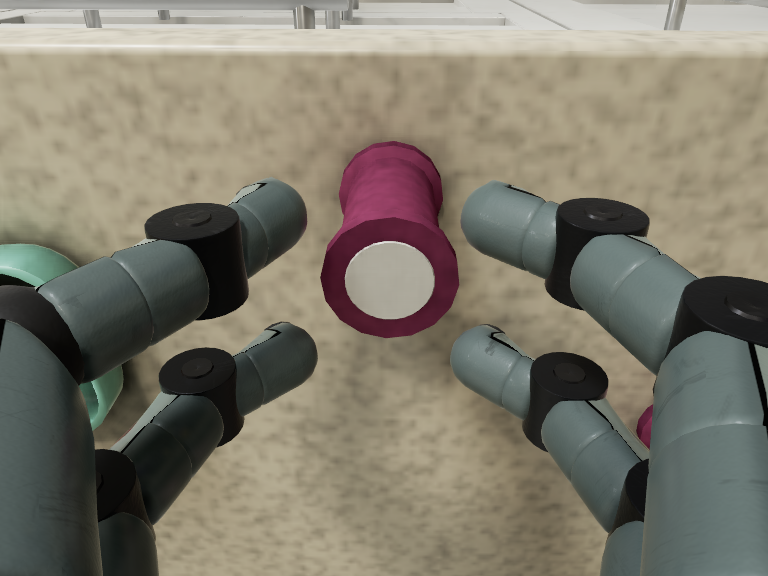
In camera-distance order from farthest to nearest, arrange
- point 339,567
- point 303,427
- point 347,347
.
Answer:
1. point 339,567
2. point 303,427
3. point 347,347

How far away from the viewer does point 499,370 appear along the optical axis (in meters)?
0.130

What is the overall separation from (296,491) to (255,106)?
0.572 feet

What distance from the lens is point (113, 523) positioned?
0.092m

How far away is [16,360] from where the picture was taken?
0.067 metres

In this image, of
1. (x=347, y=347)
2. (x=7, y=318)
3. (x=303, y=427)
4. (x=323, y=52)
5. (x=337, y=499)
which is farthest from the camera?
(x=337, y=499)

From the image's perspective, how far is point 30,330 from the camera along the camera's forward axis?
0.249ft

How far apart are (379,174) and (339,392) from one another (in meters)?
0.104

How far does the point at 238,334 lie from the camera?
225 mm

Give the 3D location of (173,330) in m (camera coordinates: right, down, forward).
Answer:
(-0.035, 0.007, 0.097)

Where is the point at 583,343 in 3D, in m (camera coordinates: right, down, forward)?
(0.077, 0.021, 0.225)

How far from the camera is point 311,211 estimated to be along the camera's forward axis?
19.8cm

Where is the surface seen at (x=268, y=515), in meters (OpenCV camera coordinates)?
(-0.055, 0.108, 0.278)

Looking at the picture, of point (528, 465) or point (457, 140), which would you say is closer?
point (457, 140)

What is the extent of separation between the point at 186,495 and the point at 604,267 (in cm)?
24.0

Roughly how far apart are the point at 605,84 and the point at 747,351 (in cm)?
12.9

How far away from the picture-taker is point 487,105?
180 mm

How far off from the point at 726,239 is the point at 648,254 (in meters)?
0.135

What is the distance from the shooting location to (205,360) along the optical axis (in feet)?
0.417

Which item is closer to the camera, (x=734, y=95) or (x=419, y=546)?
(x=734, y=95)

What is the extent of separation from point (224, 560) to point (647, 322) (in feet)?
0.908

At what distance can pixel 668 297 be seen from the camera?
0.084m

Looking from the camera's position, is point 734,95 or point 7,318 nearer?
point 7,318
